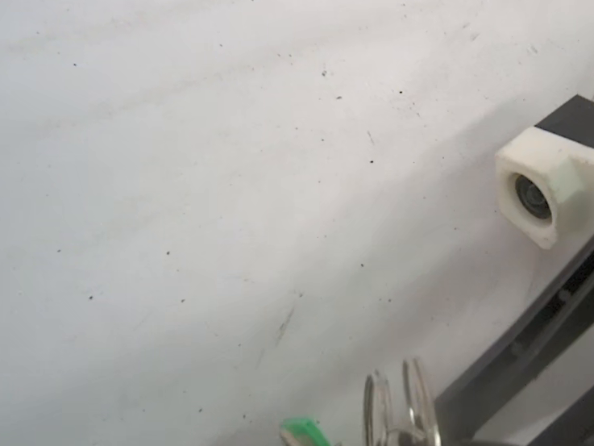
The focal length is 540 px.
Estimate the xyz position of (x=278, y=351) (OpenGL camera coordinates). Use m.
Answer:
(-0.004, -0.041, -0.200)

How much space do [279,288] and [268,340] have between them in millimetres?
18

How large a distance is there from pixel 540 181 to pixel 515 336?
7.4 centimetres

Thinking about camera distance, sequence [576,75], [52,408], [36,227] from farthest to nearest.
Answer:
[576,75] → [36,227] → [52,408]

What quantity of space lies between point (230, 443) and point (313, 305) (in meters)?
0.048

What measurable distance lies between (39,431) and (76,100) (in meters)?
0.114

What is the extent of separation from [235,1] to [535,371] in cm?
21.3

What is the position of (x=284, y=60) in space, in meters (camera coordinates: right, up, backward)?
(-0.003, 0.069, -0.251)

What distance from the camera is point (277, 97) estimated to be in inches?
9.55

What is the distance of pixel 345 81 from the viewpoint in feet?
0.809

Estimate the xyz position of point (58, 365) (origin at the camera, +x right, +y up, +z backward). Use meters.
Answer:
(-0.070, -0.041, -0.202)

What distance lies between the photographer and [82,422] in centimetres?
19.5

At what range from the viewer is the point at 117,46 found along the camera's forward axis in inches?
9.95

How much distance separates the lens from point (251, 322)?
20.5cm

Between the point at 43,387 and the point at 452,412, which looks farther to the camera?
the point at 43,387

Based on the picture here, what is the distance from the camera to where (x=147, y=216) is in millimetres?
222

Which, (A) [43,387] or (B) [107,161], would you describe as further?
(B) [107,161]

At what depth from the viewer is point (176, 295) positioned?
21.0 centimetres

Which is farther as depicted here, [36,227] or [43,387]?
[36,227]

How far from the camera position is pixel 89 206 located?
0.734ft

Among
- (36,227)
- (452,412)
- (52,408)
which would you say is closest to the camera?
(452,412)

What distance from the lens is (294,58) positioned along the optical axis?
0.251m
